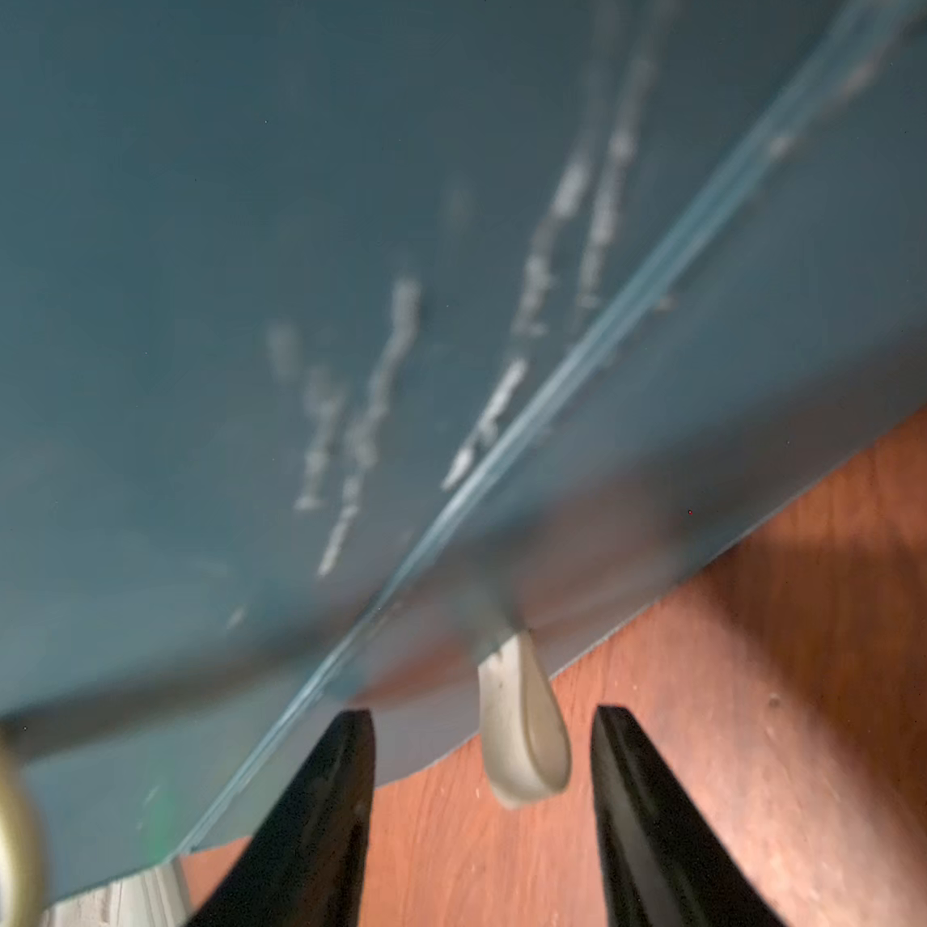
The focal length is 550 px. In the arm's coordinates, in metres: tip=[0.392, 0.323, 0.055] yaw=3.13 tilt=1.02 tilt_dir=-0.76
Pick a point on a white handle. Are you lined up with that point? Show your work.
White handle: pixel (526, 738)
Spot straight below the gripper: (497, 747)
Offset right in the picture: about 0.008 m
Offset up in the picture: about 0.003 m
Picture right, in the arm's axes = (cos(yaw), sin(yaw)) = (cos(3.13), sin(3.13)) = (-1.000, 0.012)
Picture up, in the arm's axes = (-sin(yaw), cos(yaw)) = (-0.012, -1.000)
Move = offset right * picture right + offset up * picture up = 0.008 * (-1.000, 0.012) + 0.003 * (-0.012, -1.000) = (-0.008, -0.003) m
Goal = tip + move = (0.392, 0.323) + (-0.008, -0.003) = (0.384, 0.320) m
Distance to move = sqrt((-0.008)^2 + (-0.003)^2) = 0.009 m
Lined up (within 0.02 m)? 0.009 < 0.02, so yes
